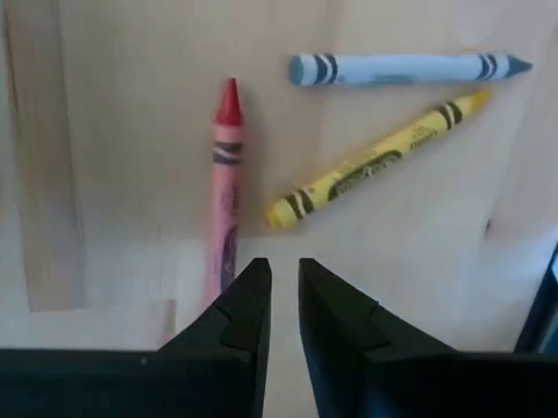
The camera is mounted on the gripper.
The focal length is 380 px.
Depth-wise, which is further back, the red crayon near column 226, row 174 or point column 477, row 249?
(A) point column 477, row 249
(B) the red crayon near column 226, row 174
A
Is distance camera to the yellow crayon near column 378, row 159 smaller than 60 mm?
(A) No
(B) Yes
A
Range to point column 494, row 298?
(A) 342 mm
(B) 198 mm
B
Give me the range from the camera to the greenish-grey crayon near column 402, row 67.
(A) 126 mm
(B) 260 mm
A
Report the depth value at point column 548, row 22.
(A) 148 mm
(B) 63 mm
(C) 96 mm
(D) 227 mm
A
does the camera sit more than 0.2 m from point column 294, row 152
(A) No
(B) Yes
A
